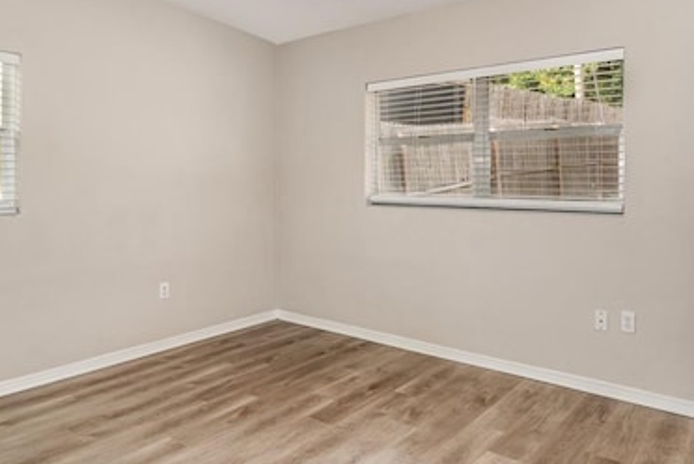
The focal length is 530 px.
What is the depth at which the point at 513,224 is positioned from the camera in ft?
11.3

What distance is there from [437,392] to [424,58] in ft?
7.57

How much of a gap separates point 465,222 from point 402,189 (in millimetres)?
684

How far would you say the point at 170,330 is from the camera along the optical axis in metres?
4.26

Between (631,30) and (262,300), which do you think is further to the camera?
(262,300)

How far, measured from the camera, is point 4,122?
3378 millimetres

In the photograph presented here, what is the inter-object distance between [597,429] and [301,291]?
2727 millimetres

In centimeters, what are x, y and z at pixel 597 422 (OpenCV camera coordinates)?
(133, 100, 282)

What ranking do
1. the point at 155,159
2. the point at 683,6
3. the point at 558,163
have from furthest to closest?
the point at 155,159, the point at 558,163, the point at 683,6

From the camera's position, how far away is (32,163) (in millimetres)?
3463

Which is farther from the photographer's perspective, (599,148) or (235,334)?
(235,334)

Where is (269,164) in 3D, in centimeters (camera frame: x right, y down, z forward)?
(-69, -63, 490)

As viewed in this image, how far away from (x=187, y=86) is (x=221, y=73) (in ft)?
1.13

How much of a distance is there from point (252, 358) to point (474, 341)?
1578mm

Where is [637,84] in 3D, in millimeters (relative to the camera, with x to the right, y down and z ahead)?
(1650, -838, 2873)

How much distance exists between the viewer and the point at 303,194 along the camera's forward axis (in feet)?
15.6

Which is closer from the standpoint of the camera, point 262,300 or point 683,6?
point 683,6

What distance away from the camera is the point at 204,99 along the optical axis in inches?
170

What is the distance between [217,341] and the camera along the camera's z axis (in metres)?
4.37

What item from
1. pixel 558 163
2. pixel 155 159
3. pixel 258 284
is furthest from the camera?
pixel 258 284

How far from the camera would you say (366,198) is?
4290mm

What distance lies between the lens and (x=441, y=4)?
11.9ft

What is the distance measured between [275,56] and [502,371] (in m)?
3.28
